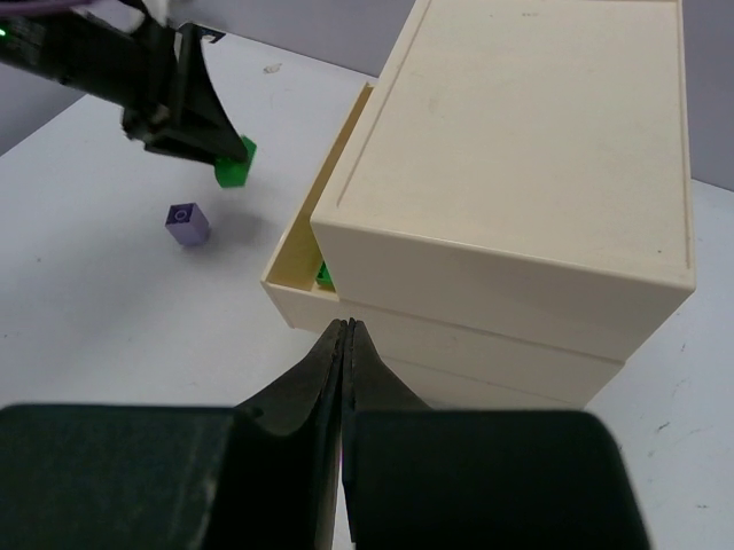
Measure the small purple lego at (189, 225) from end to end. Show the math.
True span ≈ 5.4 cm
Endpoints: (174, 205), (202, 243)
Span in pixels = √((202 − 174)² + (243 − 205)²) = 47 px
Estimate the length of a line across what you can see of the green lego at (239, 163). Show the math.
True span ≈ 2.6 cm
Endpoints: (224, 158), (249, 167)
Span in pixels = √((249 − 224)² + (167 − 158)²) = 27 px
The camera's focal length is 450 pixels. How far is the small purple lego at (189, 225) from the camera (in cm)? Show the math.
Distance = focal length × true span / span in pixels = 450 × 5.4 / 47 = 51.7 cm
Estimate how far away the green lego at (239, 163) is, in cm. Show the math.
Distance = focal length × true span / span in pixels = 450 × 2.6 / 27 = 43.3 cm
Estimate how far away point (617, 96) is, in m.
0.24
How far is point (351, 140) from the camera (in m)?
0.25
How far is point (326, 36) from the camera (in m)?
0.67
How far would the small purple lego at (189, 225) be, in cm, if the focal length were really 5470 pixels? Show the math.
Distance = focal length × true span / span in pixels = 5470 × 5.4 / 47 = 628.5 cm
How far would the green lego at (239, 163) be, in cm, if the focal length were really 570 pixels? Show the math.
Distance = focal length × true span / span in pixels = 570 × 2.6 / 27 = 54.9 cm
